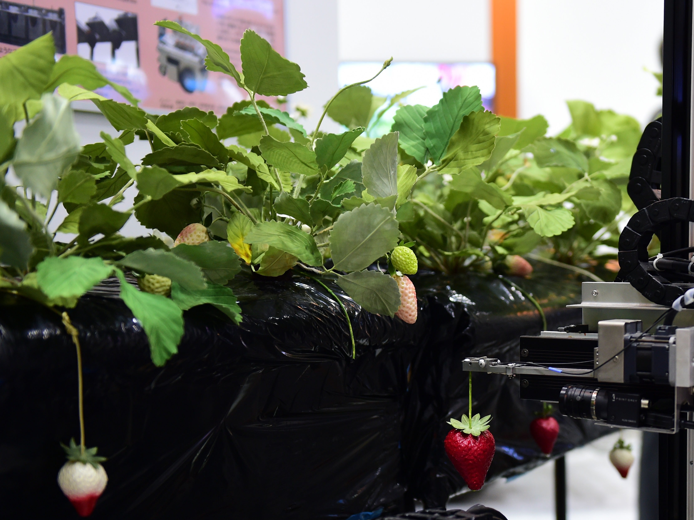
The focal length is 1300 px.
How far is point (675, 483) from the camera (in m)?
1.080
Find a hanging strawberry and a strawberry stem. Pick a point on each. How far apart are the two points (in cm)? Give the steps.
Hanging strawberry: at (81, 456), depth ≈ 84.8 cm
Strawberry stem: at (80, 374), depth ≈ 84.4 cm
Gap across the image ≈ 5.4 cm
Depth gap = 84.8 - 84.4 = 0.4 cm
Distance = √(gap across the image² + depth gap²) = √(5.4² + 0.4²) = 5.4 cm
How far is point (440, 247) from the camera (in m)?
1.317
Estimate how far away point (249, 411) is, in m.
0.993
